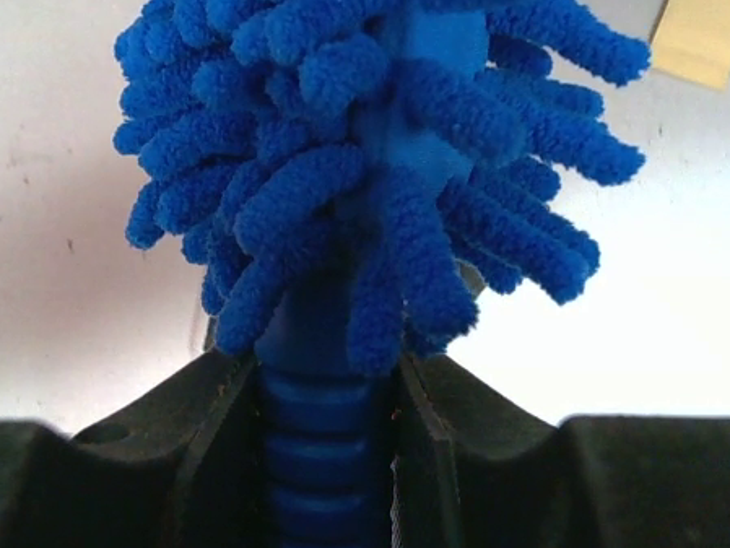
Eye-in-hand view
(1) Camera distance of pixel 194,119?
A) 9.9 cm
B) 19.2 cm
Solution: A
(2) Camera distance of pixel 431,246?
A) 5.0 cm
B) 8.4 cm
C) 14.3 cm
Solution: B
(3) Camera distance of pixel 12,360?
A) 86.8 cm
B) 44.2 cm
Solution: B
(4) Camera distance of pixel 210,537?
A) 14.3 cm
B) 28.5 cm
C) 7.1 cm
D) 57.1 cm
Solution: C
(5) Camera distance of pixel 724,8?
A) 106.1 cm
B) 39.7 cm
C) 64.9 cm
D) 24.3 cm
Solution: B
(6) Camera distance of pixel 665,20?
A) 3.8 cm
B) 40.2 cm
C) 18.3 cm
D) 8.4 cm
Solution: B
